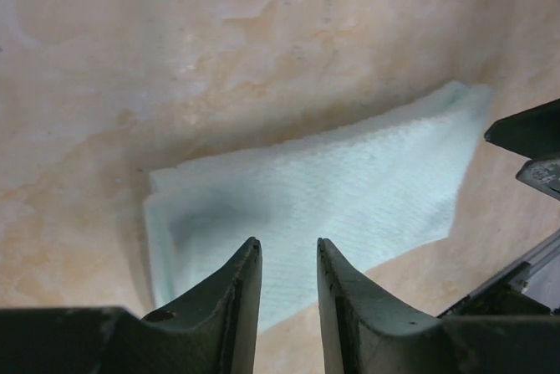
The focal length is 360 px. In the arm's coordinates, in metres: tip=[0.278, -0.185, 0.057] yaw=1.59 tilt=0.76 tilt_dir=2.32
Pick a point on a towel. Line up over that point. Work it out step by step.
Towel: at (354, 184)
Spot straight below the gripper: (246, 217)
Error right in the picture ≈ 0.069 m
Error up in the picture ≈ 0.004 m
Picture right, in the arm's axes = (cos(yaw), sin(yaw)) = (cos(1.59), sin(1.59)) = (-0.019, 1.000)
Picture up, in the arm's axes = (-sin(yaw), cos(yaw)) = (-1.000, -0.019)
Move = error right · picture right + error up · picture up = 0.069 · (-0.019, 1.000) + 0.004 · (-1.000, -0.019) = (-0.005, 0.069) m
Goal = tip + move = (0.278, -0.185) + (-0.005, 0.069) = (0.273, -0.116) m
Length of the move = √((-0.005)² + 0.069²) = 0.069 m
Lined up before moving (within 0.02 m)? 0.069 ≥ 0.02, so no
